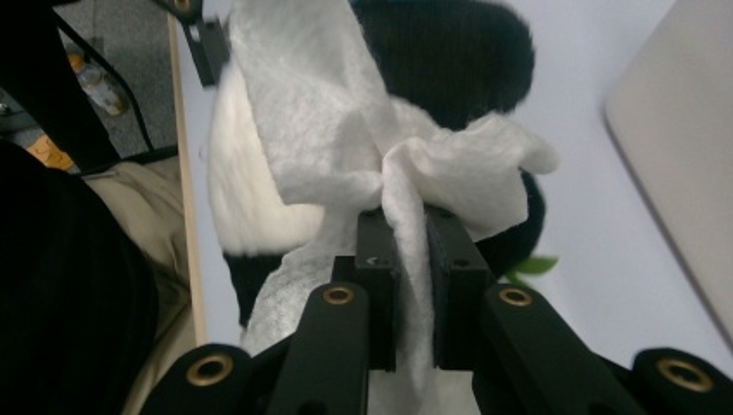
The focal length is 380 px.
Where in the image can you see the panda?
[450, 52]

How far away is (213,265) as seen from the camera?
25.6 cm

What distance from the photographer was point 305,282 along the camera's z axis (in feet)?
0.337

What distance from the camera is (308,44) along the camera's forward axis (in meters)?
0.096

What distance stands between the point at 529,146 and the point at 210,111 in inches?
11.18

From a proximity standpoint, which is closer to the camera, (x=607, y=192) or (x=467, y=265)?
(x=467, y=265)

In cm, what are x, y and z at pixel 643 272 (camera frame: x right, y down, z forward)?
(18.3, 4.2, 24.4)

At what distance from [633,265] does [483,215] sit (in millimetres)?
205

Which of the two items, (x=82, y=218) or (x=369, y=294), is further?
(x=82, y=218)

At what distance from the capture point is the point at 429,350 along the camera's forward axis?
84mm

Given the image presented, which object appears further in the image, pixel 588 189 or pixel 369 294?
pixel 588 189

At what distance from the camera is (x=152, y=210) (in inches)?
14.99

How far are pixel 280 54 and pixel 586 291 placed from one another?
0.238 meters

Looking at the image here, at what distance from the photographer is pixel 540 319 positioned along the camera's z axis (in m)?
0.064

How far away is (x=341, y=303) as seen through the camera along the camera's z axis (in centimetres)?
6.8

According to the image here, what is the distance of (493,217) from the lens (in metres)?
0.106

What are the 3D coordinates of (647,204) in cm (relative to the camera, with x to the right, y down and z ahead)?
(20.0, -0.3, 26.4)

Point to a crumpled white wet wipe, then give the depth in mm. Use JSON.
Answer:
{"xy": [381, 147], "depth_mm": 103}
